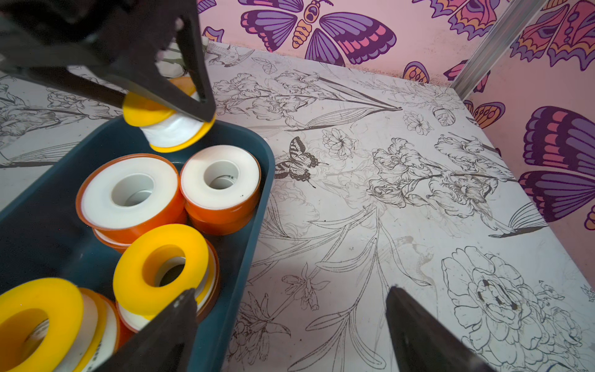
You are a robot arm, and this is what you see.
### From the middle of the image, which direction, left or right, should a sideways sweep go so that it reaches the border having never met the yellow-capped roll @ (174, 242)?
right

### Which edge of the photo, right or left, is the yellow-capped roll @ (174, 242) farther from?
right

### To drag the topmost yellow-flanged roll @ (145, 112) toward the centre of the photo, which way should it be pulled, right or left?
right

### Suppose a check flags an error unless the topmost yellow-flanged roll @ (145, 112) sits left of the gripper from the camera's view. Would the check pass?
yes

